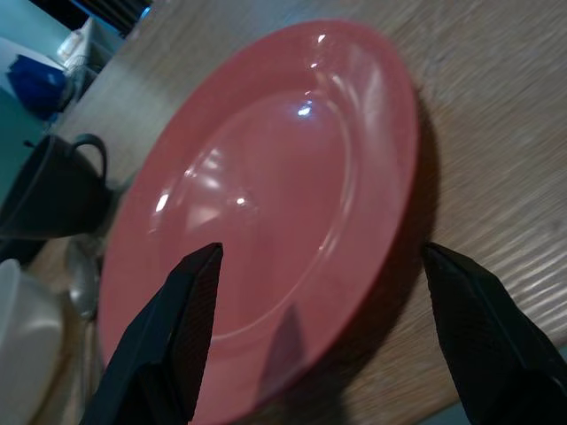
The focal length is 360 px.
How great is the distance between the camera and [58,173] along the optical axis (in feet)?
0.936

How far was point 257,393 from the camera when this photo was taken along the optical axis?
0.114 metres

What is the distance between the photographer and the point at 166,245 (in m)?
0.216

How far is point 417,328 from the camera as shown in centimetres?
10.5

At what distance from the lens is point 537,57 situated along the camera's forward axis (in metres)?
0.114

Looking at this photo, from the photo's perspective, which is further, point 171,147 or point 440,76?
point 171,147

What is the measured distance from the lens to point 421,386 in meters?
0.097

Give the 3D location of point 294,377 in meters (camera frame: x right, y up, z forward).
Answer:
(0.003, -0.049, 0.107)

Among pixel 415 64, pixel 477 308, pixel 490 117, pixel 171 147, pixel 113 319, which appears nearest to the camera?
pixel 477 308

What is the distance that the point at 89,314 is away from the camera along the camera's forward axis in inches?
9.48

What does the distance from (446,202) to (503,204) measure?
0.016 metres

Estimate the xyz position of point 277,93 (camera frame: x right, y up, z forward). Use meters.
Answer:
(-0.004, 0.065, 0.199)

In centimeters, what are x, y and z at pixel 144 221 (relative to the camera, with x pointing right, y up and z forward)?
(-9.1, -0.6, 23.6)

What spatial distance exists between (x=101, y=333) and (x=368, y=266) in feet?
0.538

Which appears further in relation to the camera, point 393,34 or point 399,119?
point 393,34

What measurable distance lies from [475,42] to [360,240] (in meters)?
0.086

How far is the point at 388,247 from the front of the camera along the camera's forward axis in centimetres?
10.7

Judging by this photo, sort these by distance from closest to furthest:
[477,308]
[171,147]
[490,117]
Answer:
1. [477,308]
2. [490,117]
3. [171,147]

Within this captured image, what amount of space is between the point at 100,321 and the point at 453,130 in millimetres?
203

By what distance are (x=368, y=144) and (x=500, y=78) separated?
0.154 feet

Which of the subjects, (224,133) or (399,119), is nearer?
(399,119)

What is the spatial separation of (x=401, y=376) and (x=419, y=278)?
2.9 centimetres

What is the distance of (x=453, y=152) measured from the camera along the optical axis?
12.0 cm
